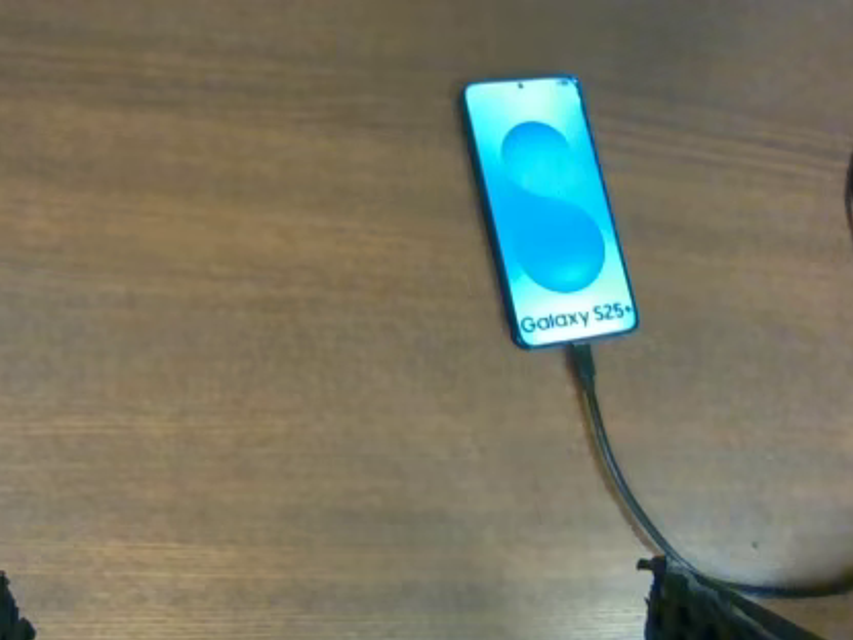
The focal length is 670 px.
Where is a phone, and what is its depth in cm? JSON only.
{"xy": [562, 267], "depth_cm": 37.1}
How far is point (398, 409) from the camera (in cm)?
34.6
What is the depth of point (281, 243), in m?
0.349
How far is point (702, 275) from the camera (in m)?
0.398
